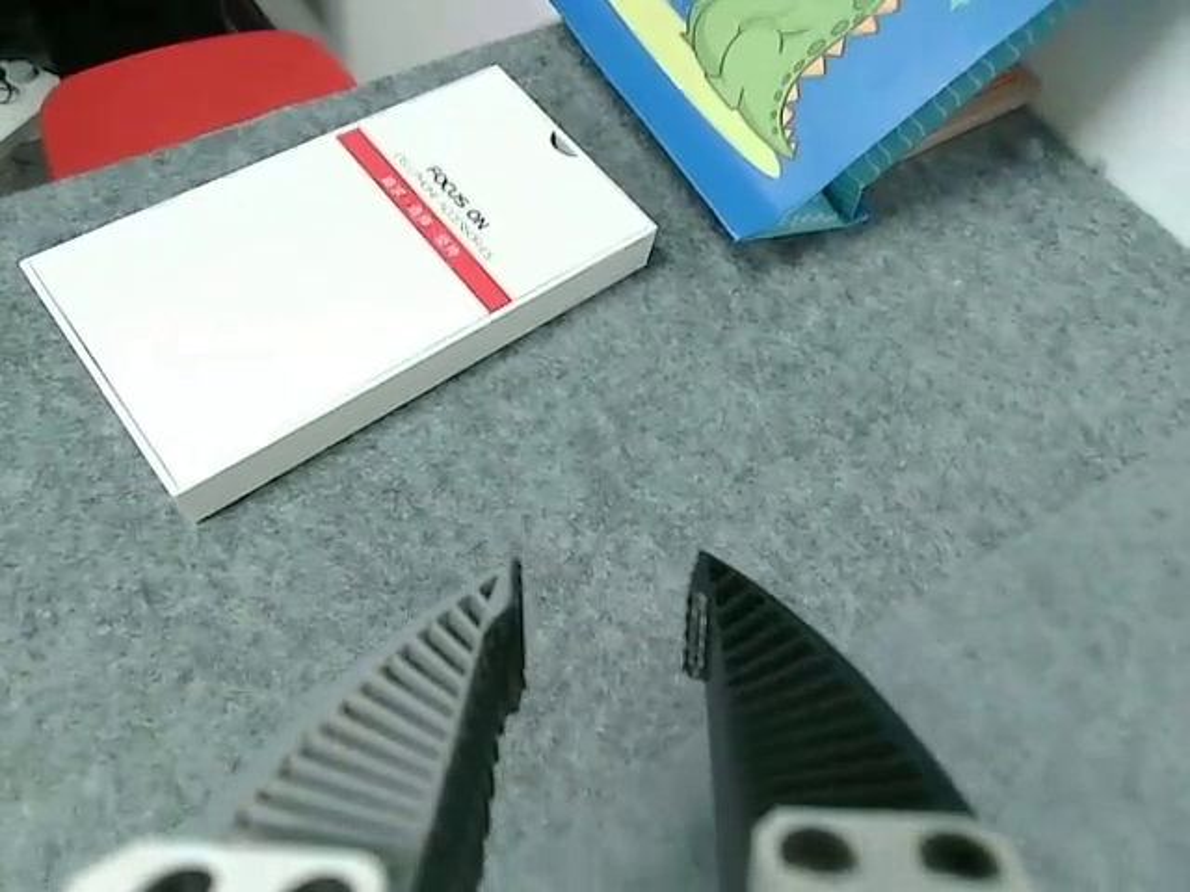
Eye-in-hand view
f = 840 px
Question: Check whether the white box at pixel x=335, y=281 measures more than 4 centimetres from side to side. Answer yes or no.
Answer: yes

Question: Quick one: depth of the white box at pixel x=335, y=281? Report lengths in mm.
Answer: 267 millimetres

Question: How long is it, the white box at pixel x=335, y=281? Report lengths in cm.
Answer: 17.9 centimetres

